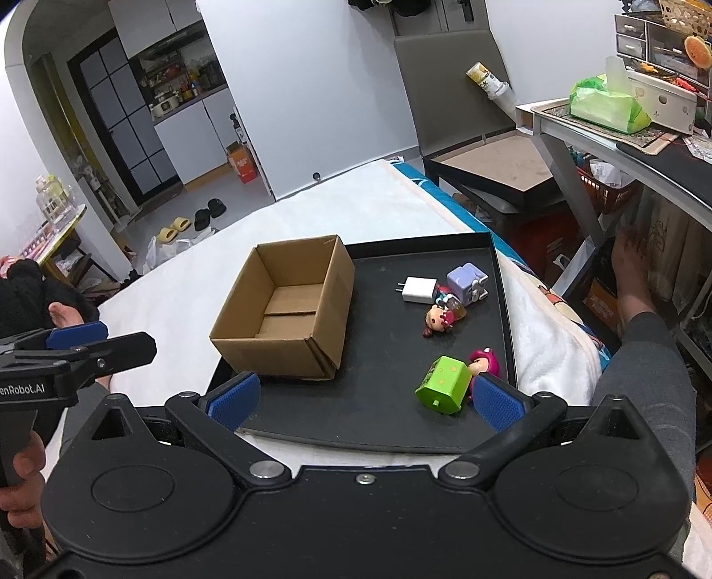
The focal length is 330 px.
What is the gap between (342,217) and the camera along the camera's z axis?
715mm

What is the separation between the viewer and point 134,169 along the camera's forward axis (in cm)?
259.3

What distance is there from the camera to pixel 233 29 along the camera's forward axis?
108.5 centimetres

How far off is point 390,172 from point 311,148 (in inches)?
40.66

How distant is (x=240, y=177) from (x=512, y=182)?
6.811ft

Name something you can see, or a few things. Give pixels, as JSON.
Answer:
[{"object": "tray", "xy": [496, 285]}]

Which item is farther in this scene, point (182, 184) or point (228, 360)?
point (182, 184)

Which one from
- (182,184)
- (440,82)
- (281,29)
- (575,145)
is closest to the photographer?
(575,145)

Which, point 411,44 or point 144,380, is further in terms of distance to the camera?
point 411,44

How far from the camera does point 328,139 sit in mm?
1632

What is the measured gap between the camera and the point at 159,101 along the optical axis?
2.030 metres

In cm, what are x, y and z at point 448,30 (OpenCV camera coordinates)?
(32.6, -104.6, 97.5)

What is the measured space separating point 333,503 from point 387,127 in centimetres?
190.0

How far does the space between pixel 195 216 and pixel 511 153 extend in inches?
73.90

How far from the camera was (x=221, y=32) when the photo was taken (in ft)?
3.528

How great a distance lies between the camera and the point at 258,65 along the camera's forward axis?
125.8 centimetres

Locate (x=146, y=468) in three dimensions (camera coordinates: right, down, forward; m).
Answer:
(-0.043, 0.034, 0.048)

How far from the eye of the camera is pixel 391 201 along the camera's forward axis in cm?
70.5
